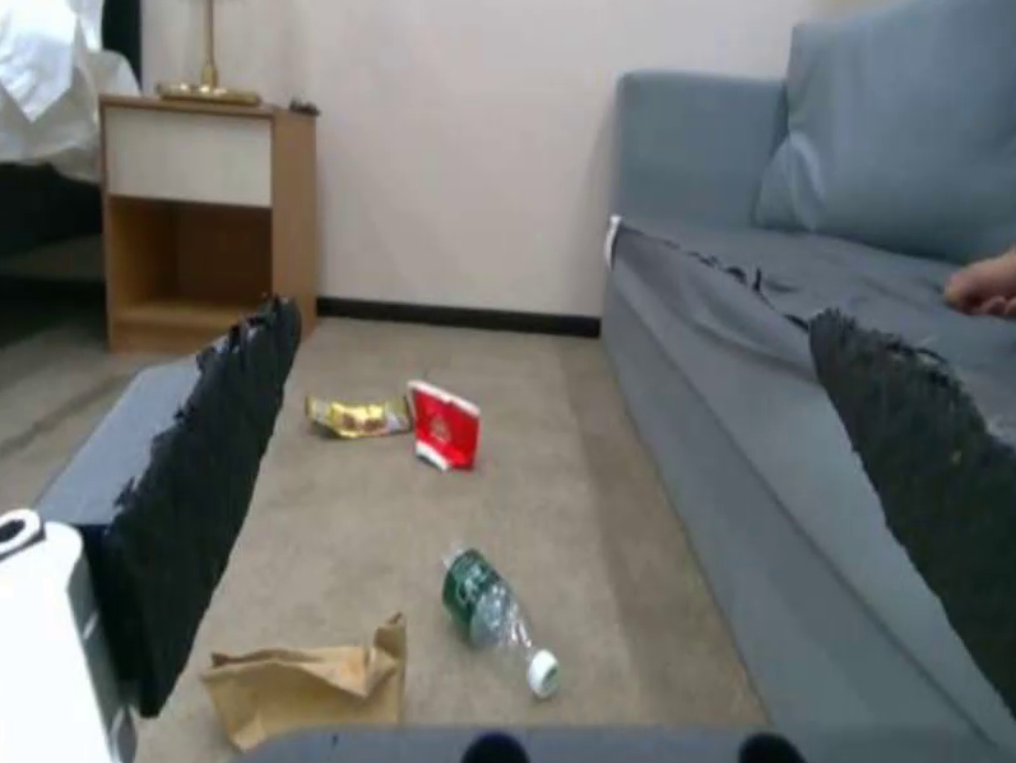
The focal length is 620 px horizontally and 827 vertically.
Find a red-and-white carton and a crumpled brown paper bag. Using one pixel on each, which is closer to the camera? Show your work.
Red-and-white carton: at (444, 424), depth ≈ 108.9 cm
Crumpled brown paper bag: at (306, 679), depth ≈ 56.1 cm
Compare the depths: 56.1 < 108.9
Closer: crumpled brown paper bag
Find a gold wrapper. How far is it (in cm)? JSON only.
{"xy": [357, 416], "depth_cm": 119.0}
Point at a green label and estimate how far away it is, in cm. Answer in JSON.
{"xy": [467, 586], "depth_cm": 69.3}
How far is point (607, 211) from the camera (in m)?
1.798
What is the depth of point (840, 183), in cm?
131.7
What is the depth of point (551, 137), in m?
1.773
